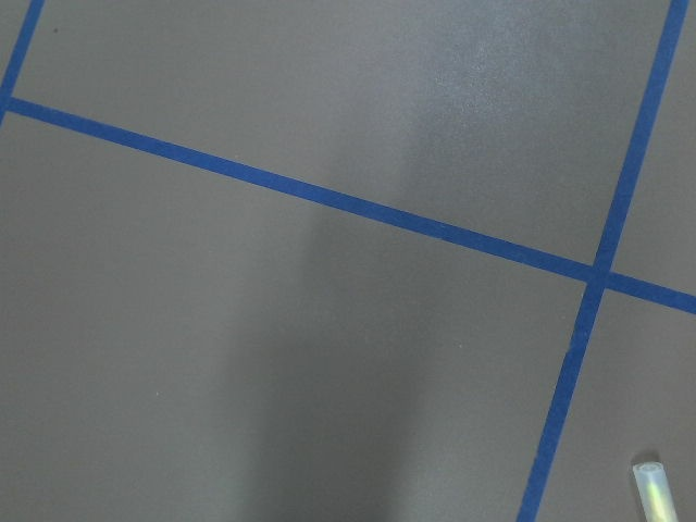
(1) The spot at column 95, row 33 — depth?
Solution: The depth is 13.4 inches.
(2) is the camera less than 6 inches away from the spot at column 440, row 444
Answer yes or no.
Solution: no
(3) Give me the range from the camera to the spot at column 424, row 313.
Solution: Depth: 11.9 inches.
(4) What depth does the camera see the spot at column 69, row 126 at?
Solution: That's 13.3 inches.
